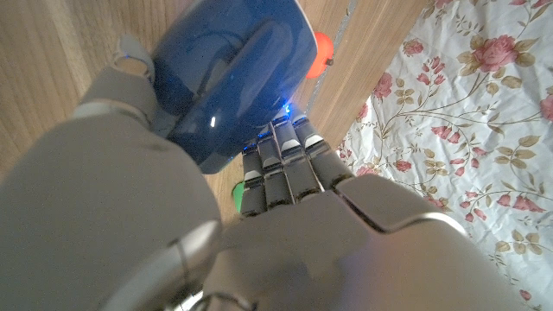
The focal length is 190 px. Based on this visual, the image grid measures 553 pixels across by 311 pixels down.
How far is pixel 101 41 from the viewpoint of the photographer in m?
0.171

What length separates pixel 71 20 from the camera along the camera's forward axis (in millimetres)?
154

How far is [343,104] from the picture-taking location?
0.514 meters

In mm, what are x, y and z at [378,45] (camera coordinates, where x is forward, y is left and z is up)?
(430, -236, 234)

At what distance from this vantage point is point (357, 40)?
0.378 metres

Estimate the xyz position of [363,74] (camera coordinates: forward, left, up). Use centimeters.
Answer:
(47.2, -22.3, 19.1)

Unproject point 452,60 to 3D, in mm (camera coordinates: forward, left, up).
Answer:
(415, -386, 197)

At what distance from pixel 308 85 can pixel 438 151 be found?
1.200 feet

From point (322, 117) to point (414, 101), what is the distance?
0.759ft

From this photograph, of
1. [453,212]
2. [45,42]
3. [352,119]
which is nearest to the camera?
[45,42]

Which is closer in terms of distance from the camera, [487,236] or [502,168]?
[502,168]

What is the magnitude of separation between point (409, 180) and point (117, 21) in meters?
0.666

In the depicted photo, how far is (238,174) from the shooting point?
16.92 inches

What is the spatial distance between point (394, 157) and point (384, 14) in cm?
34.5

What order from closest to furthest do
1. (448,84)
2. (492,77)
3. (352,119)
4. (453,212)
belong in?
(492,77) < (448,84) < (453,212) < (352,119)

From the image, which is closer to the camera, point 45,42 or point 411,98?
point 45,42

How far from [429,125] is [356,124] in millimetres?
193

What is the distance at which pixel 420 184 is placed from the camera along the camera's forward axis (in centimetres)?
52.5

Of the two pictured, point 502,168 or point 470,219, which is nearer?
point 502,168

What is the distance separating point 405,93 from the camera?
498 mm

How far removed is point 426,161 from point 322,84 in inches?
13.43

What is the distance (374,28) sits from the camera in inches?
15.20

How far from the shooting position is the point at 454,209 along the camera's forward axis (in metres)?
0.478
